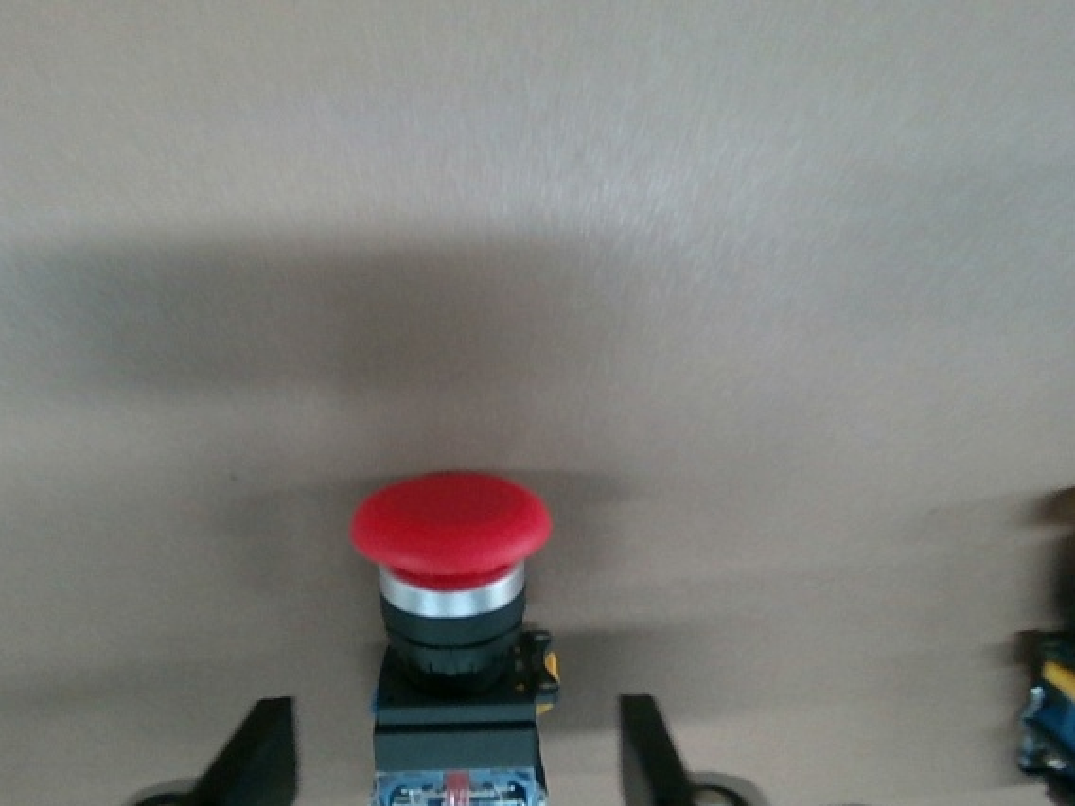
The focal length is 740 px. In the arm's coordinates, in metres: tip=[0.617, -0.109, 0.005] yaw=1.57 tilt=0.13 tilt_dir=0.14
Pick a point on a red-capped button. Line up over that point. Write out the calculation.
Red-capped button: pixel (455, 653)
Spot straight below the gripper: (455, 723)
Gap right in the image ≈ 0.002 m
Gap up in the image ≈ 0.028 m
Image right, in the arm's axes = (cos(yaw), sin(yaw)) = (cos(1.57), sin(1.57)) = (0.001, 1.000)
Image up, in the arm's axes = (-sin(yaw), cos(yaw)) = (-1.000, 0.001)
Move = gap right * image right + gap up * image up = 0.002 * (0.001, 1.000) + 0.028 * (-1.000, 0.001) = (-0.028, 0.002) m
New position = tip + move = (0.617, -0.109) + (-0.028, 0.002) = (0.589, -0.107) m
Length of the move = sqrt((-0.028)^2 + 0.002^2) = 0.028 m
Lined up before the move (within 0.02 m)? 0.028 >= 0.02, so no
